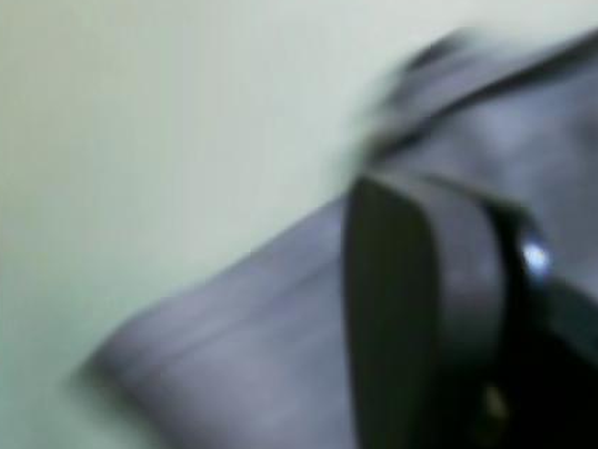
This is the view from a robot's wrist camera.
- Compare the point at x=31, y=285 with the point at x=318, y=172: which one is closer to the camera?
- The point at x=31, y=285
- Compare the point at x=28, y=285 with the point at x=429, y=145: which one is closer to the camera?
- The point at x=28, y=285
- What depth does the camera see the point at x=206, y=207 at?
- 235 millimetres
